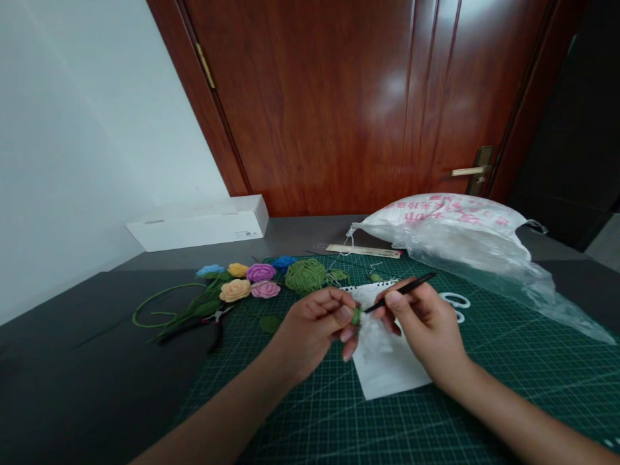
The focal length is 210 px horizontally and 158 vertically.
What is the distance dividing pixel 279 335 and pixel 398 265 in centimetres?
34.8

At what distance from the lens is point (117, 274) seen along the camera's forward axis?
629mm

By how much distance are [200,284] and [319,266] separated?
27.1 cm

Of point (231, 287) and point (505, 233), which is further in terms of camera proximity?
point (231, 287)

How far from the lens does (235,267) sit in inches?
19.78

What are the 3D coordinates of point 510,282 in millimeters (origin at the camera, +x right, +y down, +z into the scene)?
(260, 87, 240)

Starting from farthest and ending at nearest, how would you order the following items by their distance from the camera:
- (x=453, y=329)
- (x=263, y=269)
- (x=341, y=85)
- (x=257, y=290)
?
(x=341, y=85) > (x=263, y=269) > (x=257, y=290) > (x=453, y=329)

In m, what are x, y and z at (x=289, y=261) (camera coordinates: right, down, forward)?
(-0.046, 0.090, 0.518)

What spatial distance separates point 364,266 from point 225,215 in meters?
0.449

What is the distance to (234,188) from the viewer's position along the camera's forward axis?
2.863 feet

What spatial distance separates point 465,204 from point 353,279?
0.340 metres

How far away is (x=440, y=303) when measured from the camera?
199 millimetres

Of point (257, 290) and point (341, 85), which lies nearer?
point (257, 290)

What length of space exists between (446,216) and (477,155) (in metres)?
0.503

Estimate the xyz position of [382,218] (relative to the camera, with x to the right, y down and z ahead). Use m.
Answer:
(0.165, -0.043, 0.461)

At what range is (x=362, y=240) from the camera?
889 millimetres

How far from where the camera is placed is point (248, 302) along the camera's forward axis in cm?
44.3

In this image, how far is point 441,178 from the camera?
2.330ft

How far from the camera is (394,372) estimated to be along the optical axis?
26.8 centimetres

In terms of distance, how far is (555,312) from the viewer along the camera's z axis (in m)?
0.218

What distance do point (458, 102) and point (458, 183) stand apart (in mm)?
333

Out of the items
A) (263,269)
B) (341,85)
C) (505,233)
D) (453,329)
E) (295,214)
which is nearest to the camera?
(453,329)

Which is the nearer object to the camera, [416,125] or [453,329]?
[453,329]
